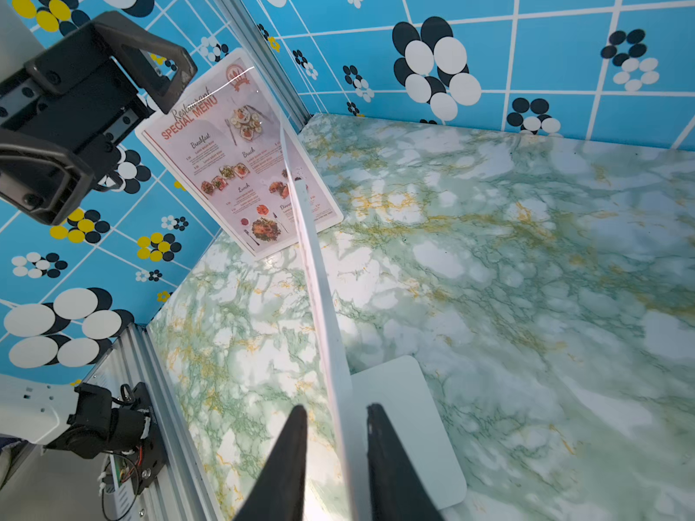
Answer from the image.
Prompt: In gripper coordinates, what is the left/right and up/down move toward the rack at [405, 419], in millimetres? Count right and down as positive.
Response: [90, 234]

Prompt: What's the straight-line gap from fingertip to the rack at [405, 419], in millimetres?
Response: 303

